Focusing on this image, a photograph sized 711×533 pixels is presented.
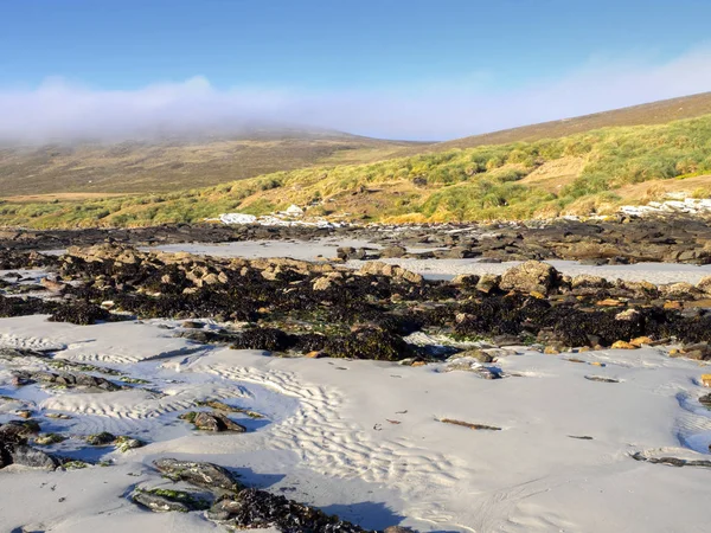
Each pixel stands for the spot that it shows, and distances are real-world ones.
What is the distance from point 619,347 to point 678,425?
10.7 feet

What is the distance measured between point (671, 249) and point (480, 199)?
18.2 m

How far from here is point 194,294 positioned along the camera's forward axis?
13.5m

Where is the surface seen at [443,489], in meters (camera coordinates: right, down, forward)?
(0.60, 1.53, 4.46)

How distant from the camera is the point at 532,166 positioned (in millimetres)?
42062

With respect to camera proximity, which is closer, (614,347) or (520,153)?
(614,347)

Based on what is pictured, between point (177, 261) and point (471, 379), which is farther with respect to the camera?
point (177, 261)

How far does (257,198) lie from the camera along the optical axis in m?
50.4

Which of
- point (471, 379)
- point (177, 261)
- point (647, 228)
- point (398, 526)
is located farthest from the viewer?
point (647, 228)

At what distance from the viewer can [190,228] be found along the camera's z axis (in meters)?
36.6

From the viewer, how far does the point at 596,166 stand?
119 feet

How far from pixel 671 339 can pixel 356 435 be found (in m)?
5.76

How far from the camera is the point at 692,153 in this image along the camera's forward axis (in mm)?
33781

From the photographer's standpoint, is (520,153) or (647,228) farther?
(520,153)

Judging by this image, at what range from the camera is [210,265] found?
55.1ft

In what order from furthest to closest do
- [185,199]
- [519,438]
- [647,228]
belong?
1. [185,199]
2. [647,228]
3. [519,438]

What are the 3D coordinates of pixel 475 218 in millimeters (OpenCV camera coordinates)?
(6334, -2527, 34344)

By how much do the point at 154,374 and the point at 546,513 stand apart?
5131 mm

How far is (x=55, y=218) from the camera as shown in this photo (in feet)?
171

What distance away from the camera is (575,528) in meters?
3.85

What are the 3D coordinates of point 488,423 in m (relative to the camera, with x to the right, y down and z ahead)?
(1.18, 1.38, 5.75)

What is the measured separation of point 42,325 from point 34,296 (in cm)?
406

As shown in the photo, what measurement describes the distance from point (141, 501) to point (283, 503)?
93 cm
